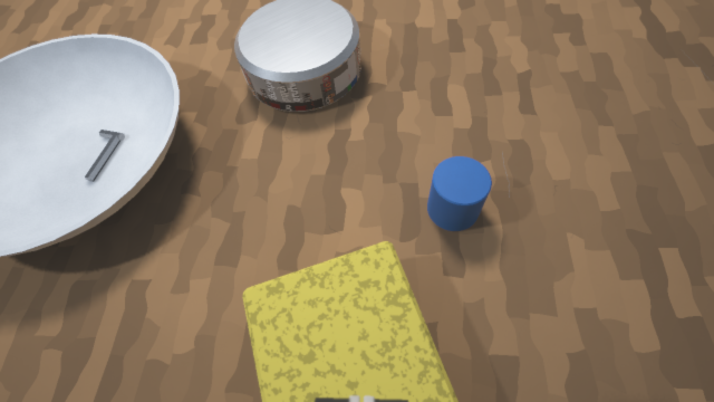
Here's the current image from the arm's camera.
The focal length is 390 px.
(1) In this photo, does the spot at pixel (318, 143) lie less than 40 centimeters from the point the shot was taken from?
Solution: Yes.
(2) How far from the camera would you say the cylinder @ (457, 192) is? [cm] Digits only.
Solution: 19.3
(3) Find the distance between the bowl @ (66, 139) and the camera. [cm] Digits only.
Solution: 26.6
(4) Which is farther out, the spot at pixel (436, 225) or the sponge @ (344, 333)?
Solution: spot at pixel (436, 225)
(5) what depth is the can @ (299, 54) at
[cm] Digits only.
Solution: 24.6
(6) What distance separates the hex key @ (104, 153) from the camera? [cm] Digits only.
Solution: 25.0
